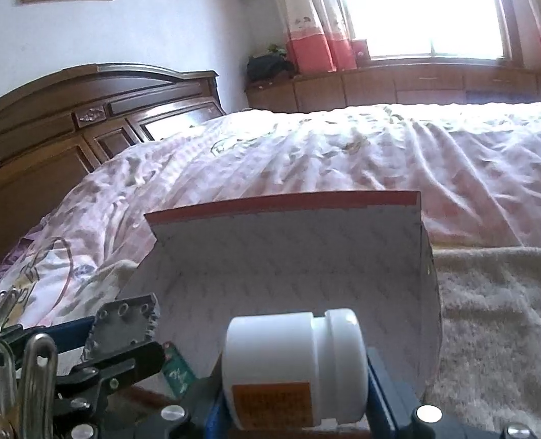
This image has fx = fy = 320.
d(the point at <431, 75>, the point at <276, 412>) (centimeters): 241.4
depth to the point at <94, 49> (centimeters): 116.5
the point at <356, 160> distance to camera (centimeters): 47.4
larger camera distance the point at <276, 412> or the point at <492, 310>: point at <492, 310>
measured depth of the point at <395, 310> (centimeters): 23.1
the point at <356, 160> / the point at <94, 49> distance (centimeters): 141.2
camera range to the point at <257, 74> (centimeters): 238.6
